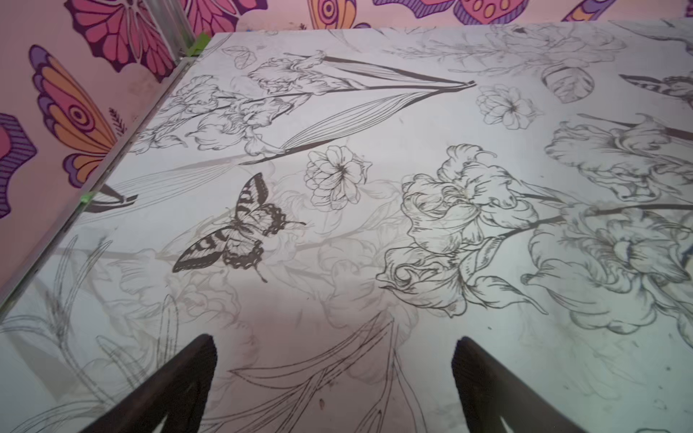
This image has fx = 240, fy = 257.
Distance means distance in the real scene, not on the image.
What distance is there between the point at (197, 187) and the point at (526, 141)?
Approximately 281 mm
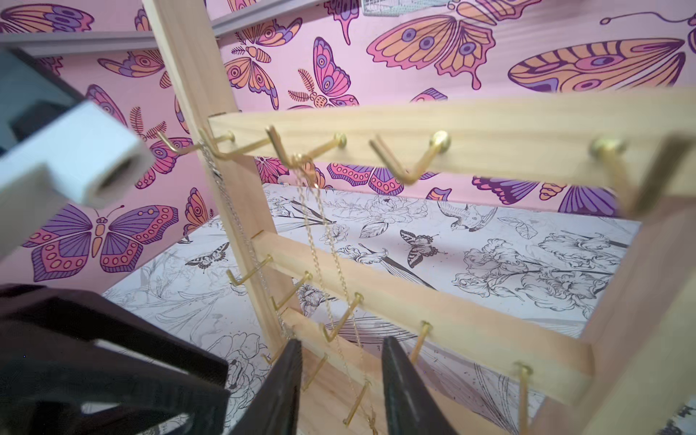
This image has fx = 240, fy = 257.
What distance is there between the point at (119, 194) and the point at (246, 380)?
Approximately 263 mm
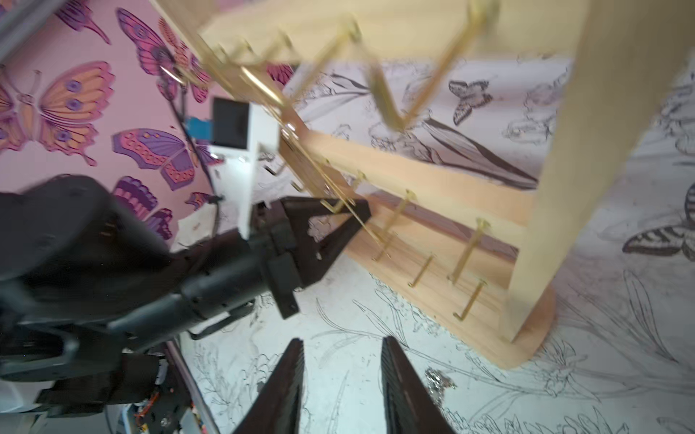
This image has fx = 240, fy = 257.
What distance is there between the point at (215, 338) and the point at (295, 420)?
Approximately 388 mm
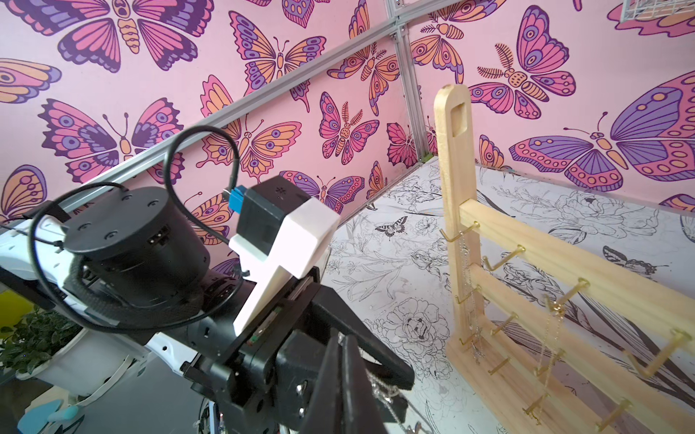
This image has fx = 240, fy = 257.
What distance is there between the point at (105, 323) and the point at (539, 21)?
Approximately 737 mm
